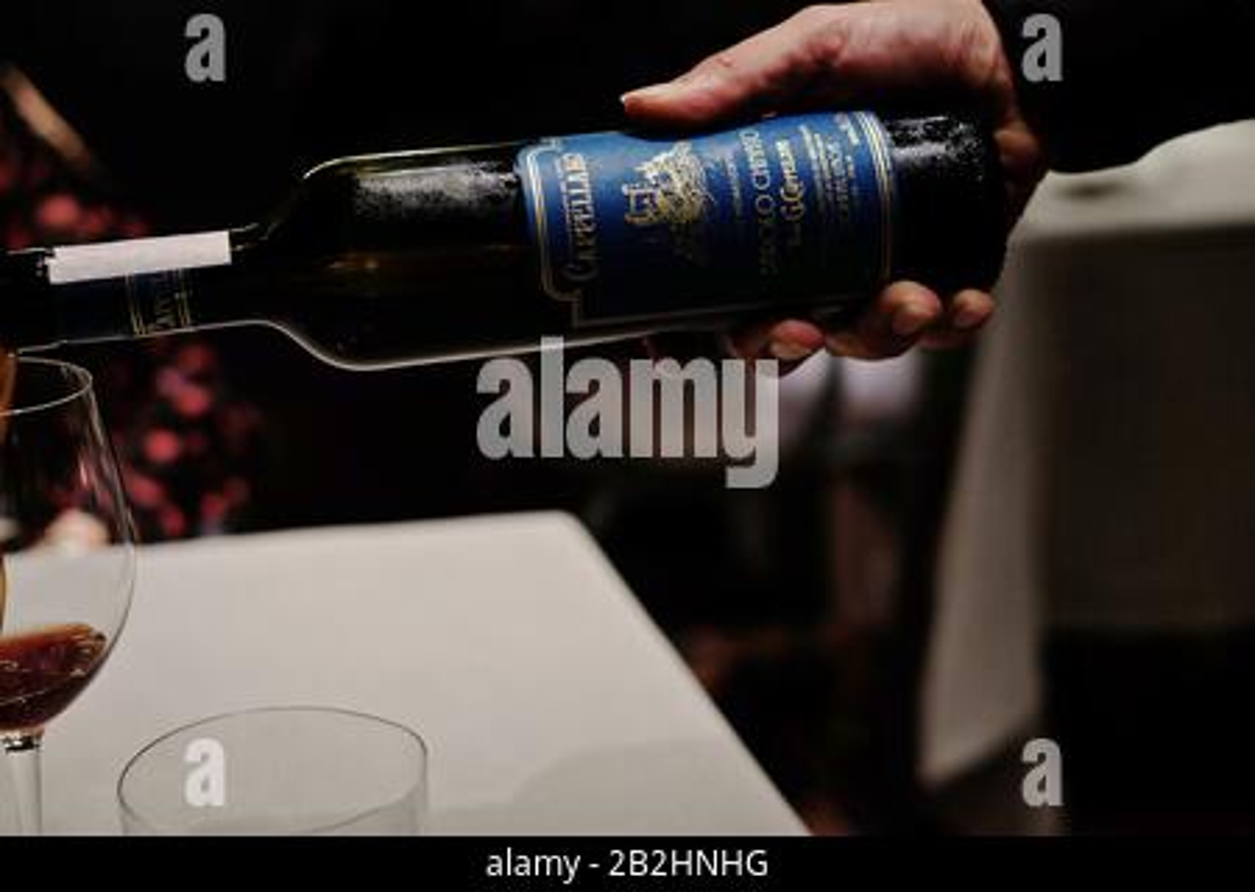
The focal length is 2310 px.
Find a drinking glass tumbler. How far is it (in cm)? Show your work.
Location: (277, 779)
Edges: (118, 784), (425, 770)
Size in the image = √((425 − 118)² + (784 − 770)²) = 307 px
True size ≈ 7.9 cm
Distance from the camera = focal length × true size / size in the image = 2310 × 7.9 / 307 = 59.4 cm
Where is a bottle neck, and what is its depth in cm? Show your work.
Location: (132, 285)
Edges: (46, 305), (249, 241)
Size in the image = √((249 − 46)² + (305 − 241)²) = 213 px
True size ≈ 6.4 cm
Distance from the camera = focal length × true size / size in the image = 2310 × 6.4 / 213 = 69.4 cm
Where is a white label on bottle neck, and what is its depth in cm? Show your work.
Location: (140, 257)
Edges: (48, 266), (230, 246)
Size in the image = √((230 − 48)² + (266 − 246)²) = 183 px
True size ≈ 5.5 cm
Distance from the camera = focal length × true size / size in the image = 2310 × 5.5 / 183 = 69.4 cm
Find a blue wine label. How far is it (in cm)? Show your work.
Location: (712, 216)
Edges: (531, 229), (893, 199)
Size in the image = √((893 − 531)² + (229 − 199)²) = 363 px
True size ≈ 11.4 cm
Distance from the camera = focal length × true size / size in the image = 2310 × 11.4 / 363 = 72.5 cm
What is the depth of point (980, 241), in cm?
76.9
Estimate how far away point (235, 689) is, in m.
0.804
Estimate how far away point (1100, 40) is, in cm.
88.5
